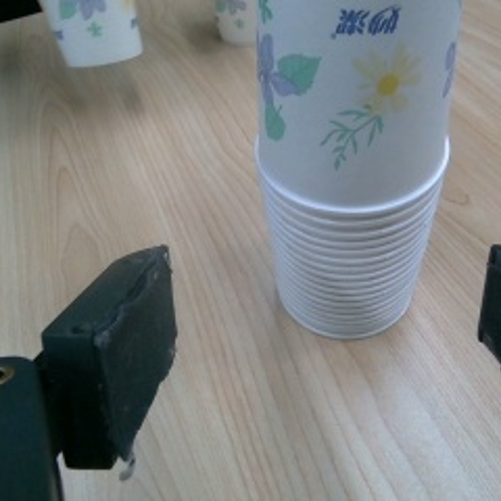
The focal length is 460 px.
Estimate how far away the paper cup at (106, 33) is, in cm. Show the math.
Physical span ≈ 5.2 cm
Edges: (55, 33), (138, 33)
Apparent span = 138 - 55 = 83 px
Distance = focal length × physical span / apparent span = 460 × 5.2 / 83 = 28.8 cm
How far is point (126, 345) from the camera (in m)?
0.073
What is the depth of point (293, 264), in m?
0.192
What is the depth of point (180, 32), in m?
0.420
